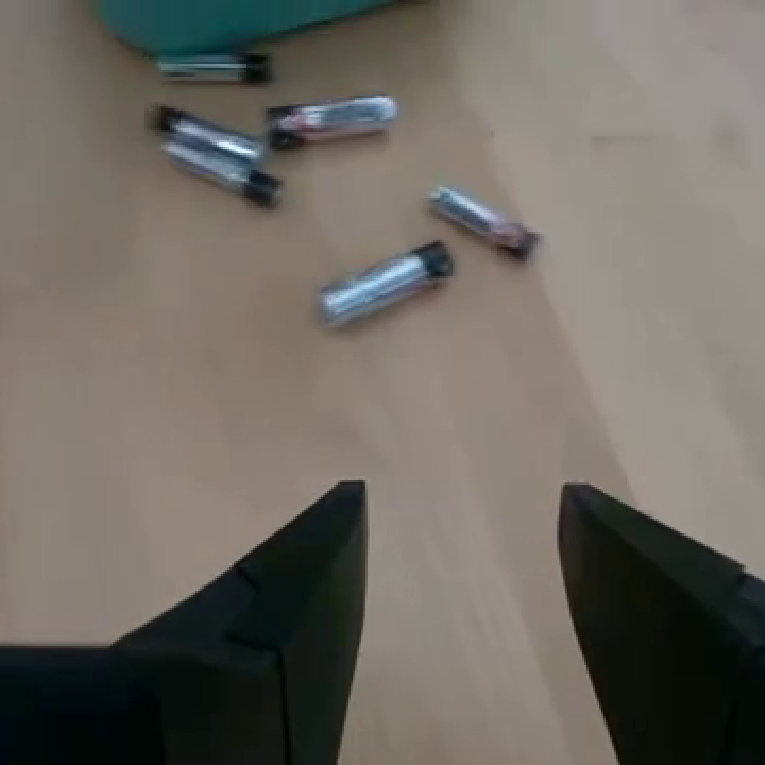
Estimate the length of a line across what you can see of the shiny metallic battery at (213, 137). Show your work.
Actual size ≈ 4.6 cm
Edges: (150, 116), (265, 155)
Size in the image = √((265 − 150)² + (155 − 116)²) = 121 px
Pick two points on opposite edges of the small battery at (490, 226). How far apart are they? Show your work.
Actual size ≈ 4.4 cm
Edges: (431, 193), (534, 250)
Size in the image = √((534 − 431)² + (250 − 193)²) = 118 px
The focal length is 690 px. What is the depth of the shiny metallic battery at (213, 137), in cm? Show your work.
Distance = focal length × actual size / size in the image = 690 × 4.6 / 121 = 26.2 cm
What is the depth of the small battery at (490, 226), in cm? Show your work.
Distance = focal length × actual size / size in the image = 690 × 4.4 / 118 = 25.7 cm
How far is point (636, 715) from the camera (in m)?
0.08
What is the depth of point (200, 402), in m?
0.22
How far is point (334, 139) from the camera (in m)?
0.27
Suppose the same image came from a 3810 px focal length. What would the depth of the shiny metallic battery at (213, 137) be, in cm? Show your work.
Distance = focal length × actual size / size in the image = 3810 × 4.6 / 121 = 144.8 cm
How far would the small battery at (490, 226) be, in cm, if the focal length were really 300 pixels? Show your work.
Distance = focal length × actual size / size in the image = 300 × 4.4 / 118 = 11.2 cm
